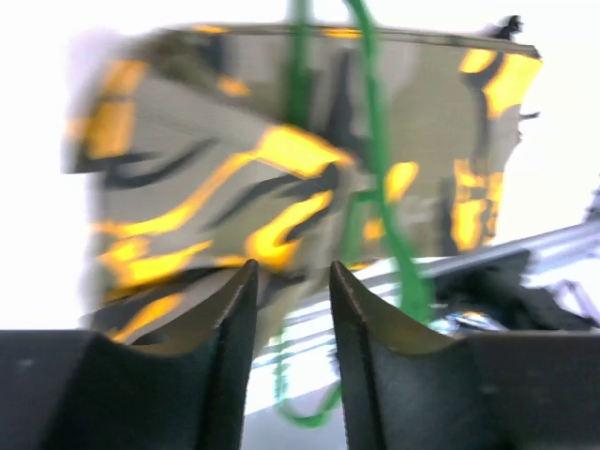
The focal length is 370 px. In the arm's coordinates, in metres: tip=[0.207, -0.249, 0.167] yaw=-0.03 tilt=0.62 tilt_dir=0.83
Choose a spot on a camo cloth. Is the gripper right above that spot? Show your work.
Camo cloth: at (234, 169)
Going straight down, the gripper lands at: (229, 201)
Offset right in the image ≈ 0.004 m
Offset up in the image ≈ 0.019 m
Image right, in the arm's axes = (cos(yaw), sin(yaw)) = (cos(-0.03), sin(-0.03)) = (1.000, -0.030)
Image up, in the arm's axes = (-sin(yaw), cos(yaw)) = (0.030, 1.000)
Move = offset right × image right + offset up × image up = 0.004 × (1.000, -0.030) + 0.019 × (0.030, 1.000) = (0.005, 0.019) m
Target = tip + move = (0.207, -0.249) + (0.005, 0.019) = (0.212, -0.230) m
Distance to move = √(0.005² + 0.019²) = 0.01965 m
Lined up (within 0.02 m)? 0.01965 < 0.02, so yes
